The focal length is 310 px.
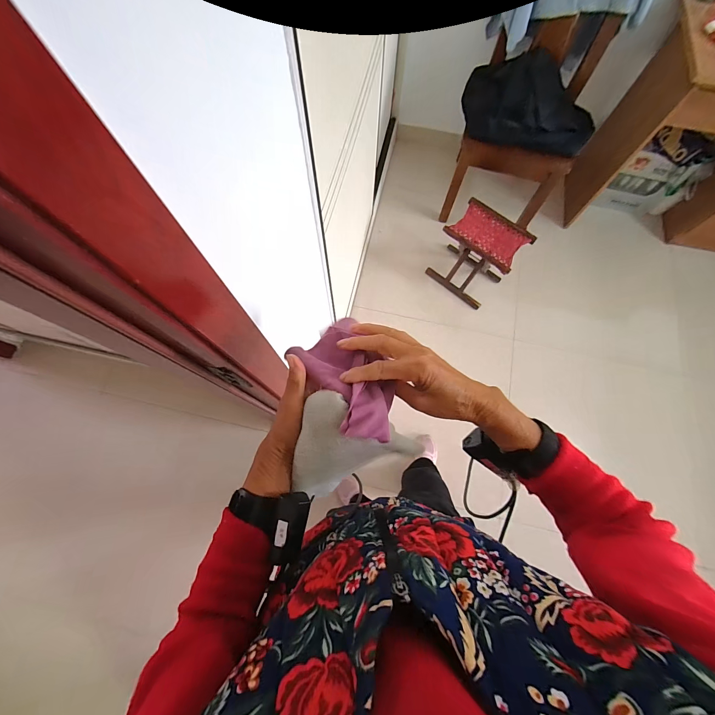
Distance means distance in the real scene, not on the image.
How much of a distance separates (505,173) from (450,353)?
836 millimetres

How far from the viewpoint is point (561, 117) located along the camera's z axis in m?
1.229

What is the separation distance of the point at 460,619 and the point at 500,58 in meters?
1.879

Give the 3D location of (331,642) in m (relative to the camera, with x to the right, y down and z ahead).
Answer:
(-0.016, 0.180, 0.198)

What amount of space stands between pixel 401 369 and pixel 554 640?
0.700 ft

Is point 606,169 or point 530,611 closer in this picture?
point 530,611

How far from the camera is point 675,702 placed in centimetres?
13.8

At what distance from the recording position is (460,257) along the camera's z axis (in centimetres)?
148.2

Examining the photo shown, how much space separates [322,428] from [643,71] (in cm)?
204.5

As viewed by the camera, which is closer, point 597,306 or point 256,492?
point 256,492

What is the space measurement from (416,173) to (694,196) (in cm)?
138.1

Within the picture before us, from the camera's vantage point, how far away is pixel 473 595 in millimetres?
212

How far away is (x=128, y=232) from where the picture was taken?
0.654 ft

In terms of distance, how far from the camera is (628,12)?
1.101 metres

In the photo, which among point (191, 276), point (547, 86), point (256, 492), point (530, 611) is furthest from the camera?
point (547, 86)

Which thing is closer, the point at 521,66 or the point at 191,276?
the point at 191,276

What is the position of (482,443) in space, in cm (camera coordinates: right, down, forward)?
(14.7, 10.1, 36.9)

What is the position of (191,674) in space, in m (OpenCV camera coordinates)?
(-0.126, 0.240, 0.239)

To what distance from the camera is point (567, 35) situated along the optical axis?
1197 millimetres

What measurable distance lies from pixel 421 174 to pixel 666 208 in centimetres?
132.3

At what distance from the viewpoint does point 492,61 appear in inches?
52.75

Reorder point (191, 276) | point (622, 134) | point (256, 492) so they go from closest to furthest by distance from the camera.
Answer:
point (191, 276), point (256, 492), point (622, 134)

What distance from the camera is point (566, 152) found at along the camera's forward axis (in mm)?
1246
